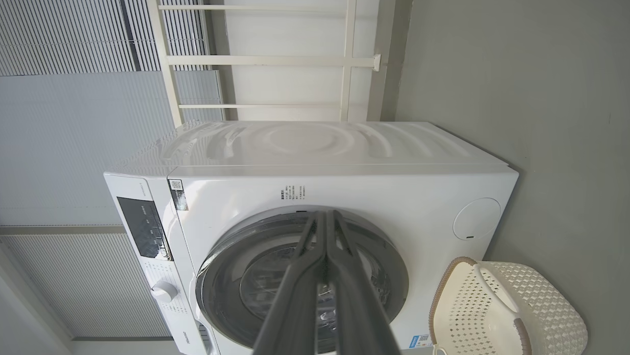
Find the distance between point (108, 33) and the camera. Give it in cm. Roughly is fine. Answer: 88 centimetres.
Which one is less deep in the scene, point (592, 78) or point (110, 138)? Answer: Point (592, 78).
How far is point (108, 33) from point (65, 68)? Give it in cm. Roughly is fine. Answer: 23 centimetres.
